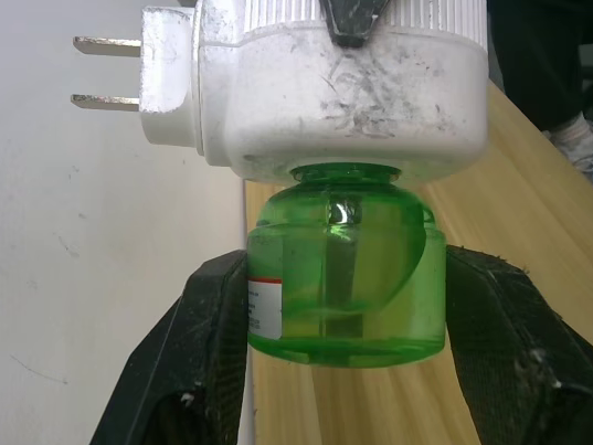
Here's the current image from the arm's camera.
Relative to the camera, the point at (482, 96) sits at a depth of 7.1 cm.
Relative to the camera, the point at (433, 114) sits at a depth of 6.6 cm.
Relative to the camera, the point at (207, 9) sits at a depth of 7.2 cm.
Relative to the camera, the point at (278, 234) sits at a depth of 8.2 cm.
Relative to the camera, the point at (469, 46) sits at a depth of 6.9 cm.
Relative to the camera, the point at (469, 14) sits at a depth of 7.0 cm.
